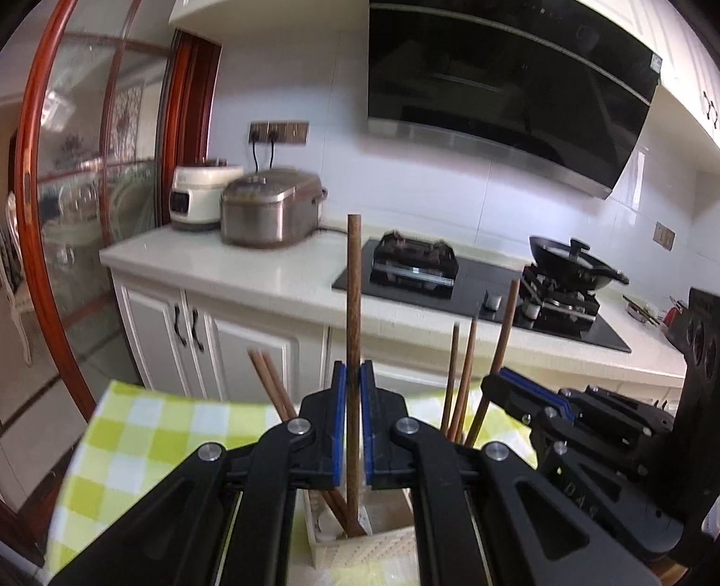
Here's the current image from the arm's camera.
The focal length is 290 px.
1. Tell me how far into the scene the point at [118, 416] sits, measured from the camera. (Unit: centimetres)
Maybe 29.4 cm.
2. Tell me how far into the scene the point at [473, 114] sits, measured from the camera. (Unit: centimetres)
Maybe 69.6 cm.
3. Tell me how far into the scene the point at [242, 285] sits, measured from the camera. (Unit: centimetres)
Maybe 55.6 cm.
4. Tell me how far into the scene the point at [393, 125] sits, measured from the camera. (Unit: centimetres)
Maybe 81.2 cm.
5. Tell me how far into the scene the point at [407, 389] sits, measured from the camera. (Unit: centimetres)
Maybe 58.7 cm.
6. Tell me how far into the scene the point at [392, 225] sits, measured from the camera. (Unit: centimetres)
Maybe 103.6 cm.
